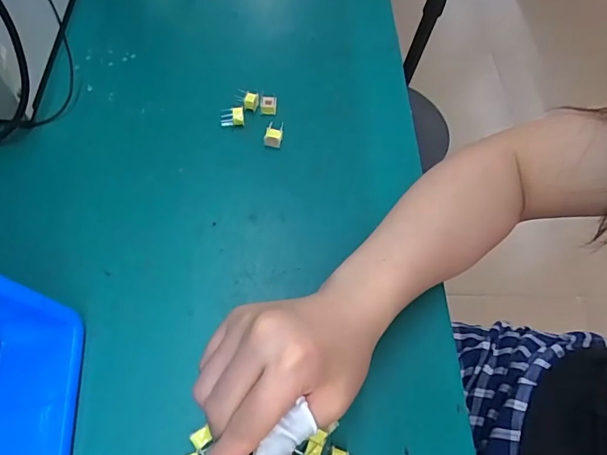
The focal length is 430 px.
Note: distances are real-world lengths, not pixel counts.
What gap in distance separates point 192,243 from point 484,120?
1.490 meters

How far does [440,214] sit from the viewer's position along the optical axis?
0.335m

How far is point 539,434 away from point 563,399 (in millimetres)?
38

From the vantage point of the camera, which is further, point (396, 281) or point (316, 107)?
point (316, 107)

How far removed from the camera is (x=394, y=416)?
317 mm

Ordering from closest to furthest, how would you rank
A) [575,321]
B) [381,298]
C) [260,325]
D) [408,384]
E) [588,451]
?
[260,325] < [381,298] < [408,384] < [588,451] < [575,321]

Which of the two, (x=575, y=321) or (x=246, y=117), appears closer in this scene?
(x=246, y=117)

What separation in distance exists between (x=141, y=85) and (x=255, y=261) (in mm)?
240

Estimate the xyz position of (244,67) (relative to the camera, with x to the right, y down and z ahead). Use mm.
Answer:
(-77, -207, 554)

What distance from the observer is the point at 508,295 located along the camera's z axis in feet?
4.001

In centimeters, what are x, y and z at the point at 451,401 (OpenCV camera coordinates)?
(10.7, 12.8, 32.9)

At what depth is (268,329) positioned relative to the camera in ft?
0.753

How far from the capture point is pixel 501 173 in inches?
14.27

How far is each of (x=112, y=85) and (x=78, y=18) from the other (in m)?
0.113

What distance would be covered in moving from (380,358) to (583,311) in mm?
1122

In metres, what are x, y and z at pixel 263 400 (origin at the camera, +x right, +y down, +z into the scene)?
(-0.021, 0.086, 0.214)

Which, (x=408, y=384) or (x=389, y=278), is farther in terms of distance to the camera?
(x=408, y=384)

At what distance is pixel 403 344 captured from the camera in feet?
1.091

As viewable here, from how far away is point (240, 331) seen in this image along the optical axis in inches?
9.45

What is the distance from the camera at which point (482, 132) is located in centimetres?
162.8

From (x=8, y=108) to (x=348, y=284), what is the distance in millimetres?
358

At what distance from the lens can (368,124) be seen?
2.152 feet

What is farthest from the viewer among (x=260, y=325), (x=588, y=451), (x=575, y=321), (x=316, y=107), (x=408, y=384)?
(x=575, y=321)
